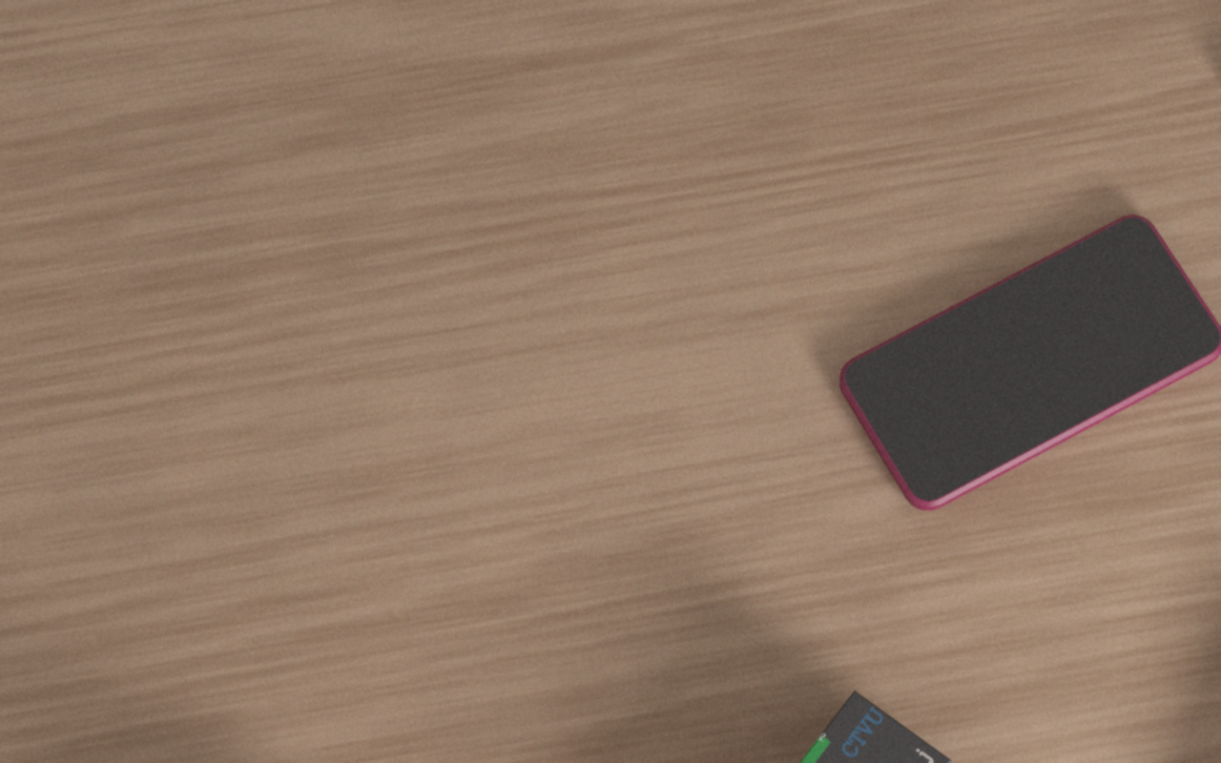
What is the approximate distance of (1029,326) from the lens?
119.3 cm

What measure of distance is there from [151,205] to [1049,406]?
1.223ft

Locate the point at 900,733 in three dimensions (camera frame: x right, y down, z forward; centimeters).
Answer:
(10.7, 13.0, 111.1)

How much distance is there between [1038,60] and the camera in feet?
4.073

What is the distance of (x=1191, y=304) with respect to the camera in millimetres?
1193

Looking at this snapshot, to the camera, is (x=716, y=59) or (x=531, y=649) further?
(x=716, y=59)

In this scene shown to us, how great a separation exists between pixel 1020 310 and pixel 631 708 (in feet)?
0.723

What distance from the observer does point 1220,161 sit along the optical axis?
1222 mm

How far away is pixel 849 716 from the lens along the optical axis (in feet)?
3.657

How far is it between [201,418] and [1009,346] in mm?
321

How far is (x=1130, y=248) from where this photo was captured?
3.944ft

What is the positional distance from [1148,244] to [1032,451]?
0.099m

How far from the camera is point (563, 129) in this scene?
1241 millimetres

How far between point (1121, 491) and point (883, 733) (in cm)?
14.6

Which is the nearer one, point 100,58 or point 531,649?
point 531,649

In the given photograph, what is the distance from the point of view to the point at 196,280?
4.019 ft

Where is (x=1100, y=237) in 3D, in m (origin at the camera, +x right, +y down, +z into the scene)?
(0.195, -0.058, 1.205)

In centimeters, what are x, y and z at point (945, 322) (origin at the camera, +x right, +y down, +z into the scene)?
(13.2, -2.3, 119.5)

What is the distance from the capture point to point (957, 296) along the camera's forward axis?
3.962 feet

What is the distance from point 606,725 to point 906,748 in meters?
0.119
